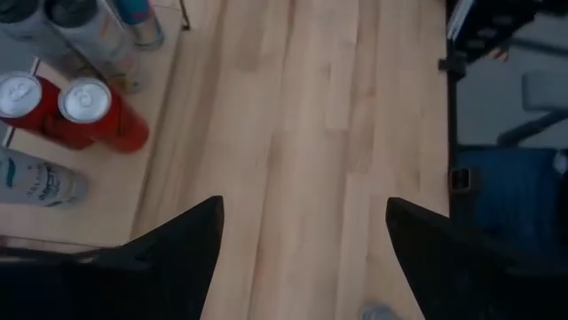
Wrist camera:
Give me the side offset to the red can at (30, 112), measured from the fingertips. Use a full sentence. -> Taken left-right from the claw, the red can at (30, 112) is located 0.291 m to the left.
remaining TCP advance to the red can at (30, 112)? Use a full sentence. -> Depth-wise, along the approach, the red can at (30, 112) lies in front of the fingers by 0.214 m.
